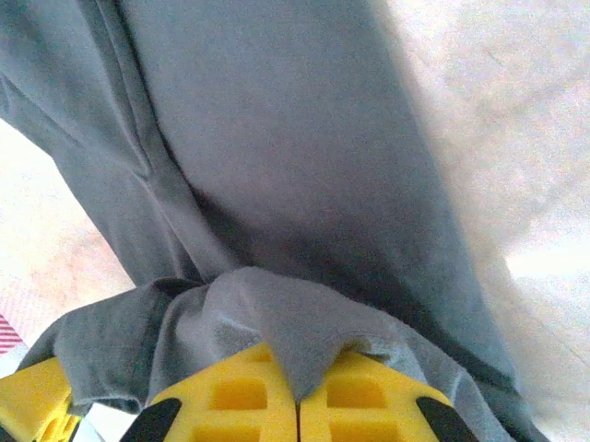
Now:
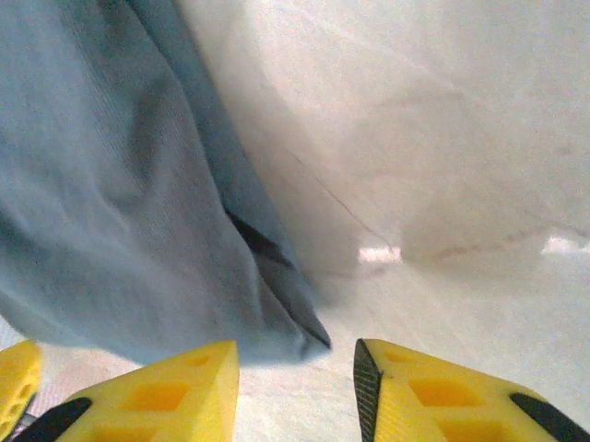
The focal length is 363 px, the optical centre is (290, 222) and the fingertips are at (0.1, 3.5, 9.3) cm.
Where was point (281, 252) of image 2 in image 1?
[514, 383]
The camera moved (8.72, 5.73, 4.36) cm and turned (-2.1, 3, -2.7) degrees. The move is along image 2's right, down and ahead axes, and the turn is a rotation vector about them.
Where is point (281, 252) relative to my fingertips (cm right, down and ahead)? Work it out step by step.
In image 1: (514, 383)
Lens distortion: small
Without the rotation = (514, 383) rotated by (2.1, -3, 2.7) degrees = (478, 372)
Shift in x = 478 − 281 = 197 px
Pixels from centre = 478 − 290 = 188 px
Depth = (focal length × move right − pixels from centre × move ahead) / shift = (363 × 8.72 − 188 × 4.36) / 197 = (3165.36 − 819.68) / 197 = 2345.68 / 197 = 11.9 cm
Right of the camera = (x − centre x) × depth / focal length = (281 − 290) × 11.9 / 363 = -0.3 cm
Down from the camera = (y − centre y) × depth / focal length = (252 − 222) × 11.9 / 363 = 1.0 cm
From the fingertips = (right, down, depth) − fingertips = (-0.3, 1.0, 11.9) − (0.1, 3.5, 9.3) = (-0.4, -2.5, 2.6) cm
Between the fingers? no
